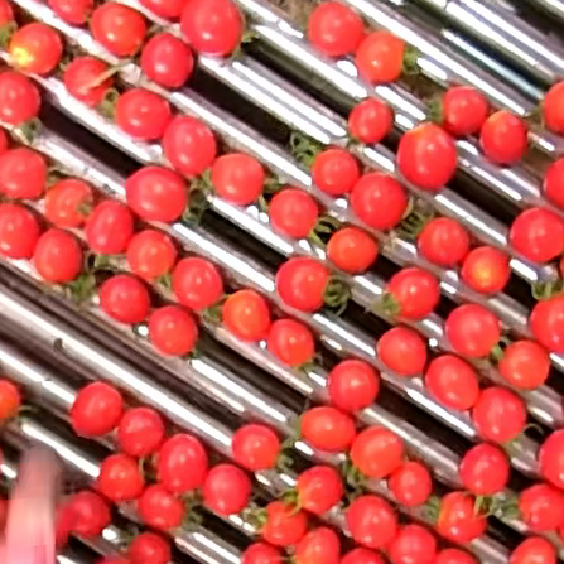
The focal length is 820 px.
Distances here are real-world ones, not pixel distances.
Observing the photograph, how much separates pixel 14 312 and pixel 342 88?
232mm

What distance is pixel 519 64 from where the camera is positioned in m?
0.446

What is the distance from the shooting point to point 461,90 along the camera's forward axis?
0.431 metres

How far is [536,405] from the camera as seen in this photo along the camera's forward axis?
0.469 m

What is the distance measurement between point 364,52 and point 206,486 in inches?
10.25

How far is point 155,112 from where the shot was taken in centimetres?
45.6

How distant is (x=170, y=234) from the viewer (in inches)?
18.76

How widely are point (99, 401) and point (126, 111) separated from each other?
16.5 cm

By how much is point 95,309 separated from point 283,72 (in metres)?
0.173

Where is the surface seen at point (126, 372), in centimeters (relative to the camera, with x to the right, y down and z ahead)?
(-9.2, 5.4, 49.1)

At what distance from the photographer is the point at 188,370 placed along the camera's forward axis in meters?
0.491

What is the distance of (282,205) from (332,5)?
10.8 cm

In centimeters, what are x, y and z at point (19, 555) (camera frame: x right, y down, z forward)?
(-12.5, 13.1, 39.7)

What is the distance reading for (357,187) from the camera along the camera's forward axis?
44.2 centimetres

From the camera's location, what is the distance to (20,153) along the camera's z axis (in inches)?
18.45

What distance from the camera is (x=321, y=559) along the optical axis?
1.581 ft

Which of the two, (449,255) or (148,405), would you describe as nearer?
(449,255)

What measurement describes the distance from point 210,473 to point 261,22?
0.844 feet

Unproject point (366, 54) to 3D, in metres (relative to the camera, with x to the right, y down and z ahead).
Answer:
(0.045, -0.120, 0.437)
